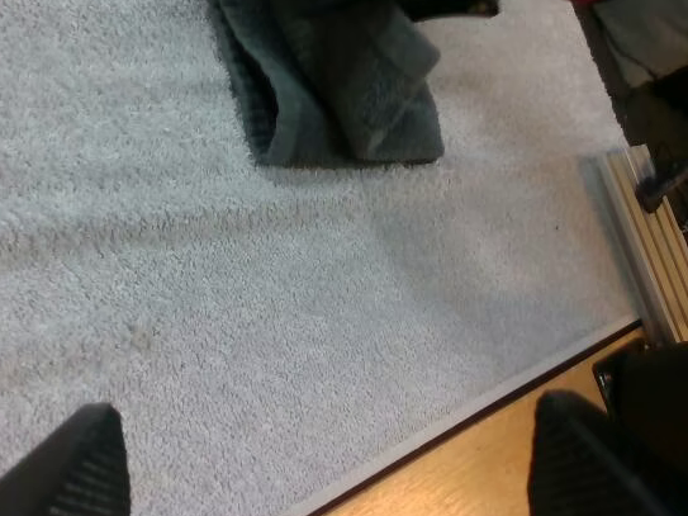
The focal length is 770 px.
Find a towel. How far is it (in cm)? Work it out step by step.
Location: (331, 90)
Edges: (222, 52), (429, 43)
Apparent size = sqrt((429 - 222)^2 + (52 - 43)^2) = 207 px
Physical size ≈ 10.4 cm
Depth = focal length * physical size / apparent size = 770 * 10.4 / 207 = 38.7 cm
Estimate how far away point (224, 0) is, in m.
0.389
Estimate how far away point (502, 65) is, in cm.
55.4
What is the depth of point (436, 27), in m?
0.515
